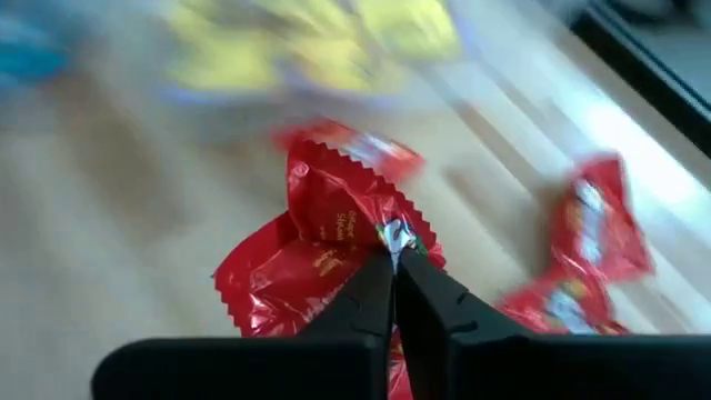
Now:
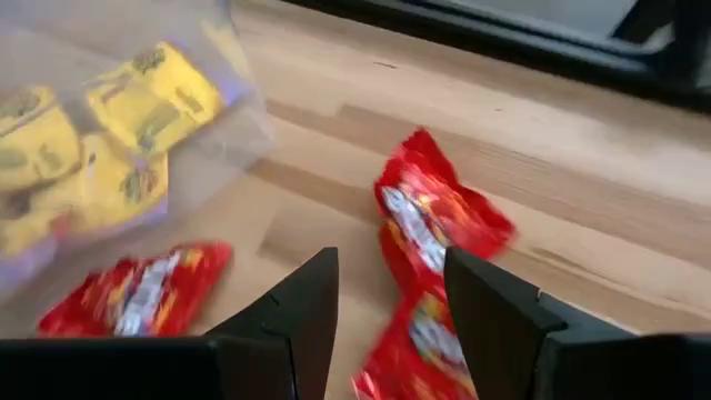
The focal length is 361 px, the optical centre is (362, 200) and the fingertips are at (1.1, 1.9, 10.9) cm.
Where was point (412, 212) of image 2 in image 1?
[592, 209]
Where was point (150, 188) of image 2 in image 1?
[379, 76]
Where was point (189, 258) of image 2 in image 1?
[396, 150]
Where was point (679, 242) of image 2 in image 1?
out of view
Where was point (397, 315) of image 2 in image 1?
[539, 278]
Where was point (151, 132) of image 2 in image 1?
[396, 37]
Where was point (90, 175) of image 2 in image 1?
[336, 40]
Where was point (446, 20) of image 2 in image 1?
[663, 79]
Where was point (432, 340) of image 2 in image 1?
[562, 313]
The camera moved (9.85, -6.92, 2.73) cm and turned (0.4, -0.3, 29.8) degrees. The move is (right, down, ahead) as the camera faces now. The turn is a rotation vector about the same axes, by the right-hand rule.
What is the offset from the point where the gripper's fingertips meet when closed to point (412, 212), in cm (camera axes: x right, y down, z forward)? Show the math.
In image 1: (592, 209)
Lens distortion: small
With the camera's turn undone = (592, 209) rotated by (-0.4, 0.3, -29.8) degrees = (569, 95)
Parallax in x = 569 - 412 = 157 px
Pixels from centre = 569 - 362 = 207 px
Depth = (focal length × move right - pixels from centre × move ahead) / parallax = (361 × 9.85 - 207 × 2.73) / 157 = (3555.85 - 565.11) / 157 = 2990.74 / 157 = 19.0 cm
Right of the camera = (x - centre x) × depth / focal length = (412 - 362) × 19.0 / 361 = 2.6 cm
Down from the camera = (y - centre y) × depth / focal length = (212 - 200) × 19.0 / 361 = 0.6 cm
Offset = (right, down, depth) - fingertips = (2.6, 0.6, 19.0) - (1.1, 1.9, 10.9) = (1.5, -1.3, 8.1) cm
Between the fingers? no
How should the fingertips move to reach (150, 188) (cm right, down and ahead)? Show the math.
In image 1: (379, 76)
Lens distortion: small
With the camera's turn undone = (379, 76) rotated by (-0.4, 0.3, -29.8) degrees = (318, 86)
Parallax in x = 318 - 150 = 168 px
Pixels from centre = 318 - 362 = -44 px
Depth = (focal length × move right - pixels from centre × move ahead) / parallax = (361 × 9.85 - (-44) × 2.73) / 168 = (3555.85 - (-120.12)) / 168 = 3675.97 / 168 = 21.9 cm
Right of the camera = (x - centre x) × depth / focal length = (150 - 362) × 21.9 / 361 = -12.9 cm
Down from the camera = (y - centre y) × depth / focal length = (188 - 200) × 21.9 / 361 = -0.7 cm
Offset = (right, down, depth) - fingertips = (-12.9, -0.7, 21.9) - (1.1, 1.9, 10.9) = (-14.0, -2.6, 11.0) cm
Between the fingers? no
